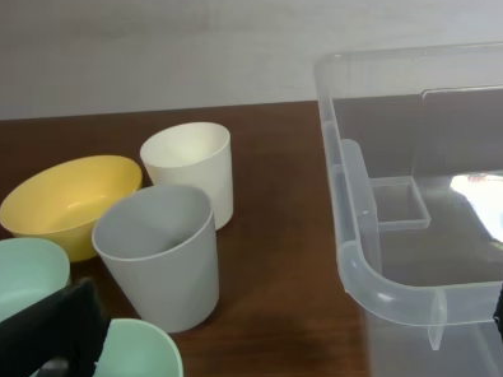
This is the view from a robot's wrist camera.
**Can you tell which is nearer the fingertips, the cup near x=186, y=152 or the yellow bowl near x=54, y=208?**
The cup.

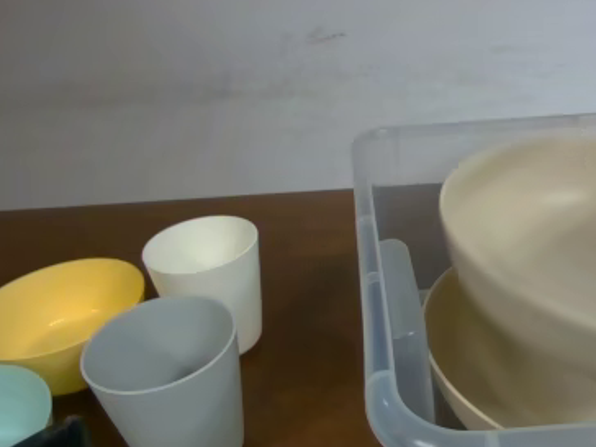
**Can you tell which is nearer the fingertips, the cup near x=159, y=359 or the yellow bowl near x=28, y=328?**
The cup.

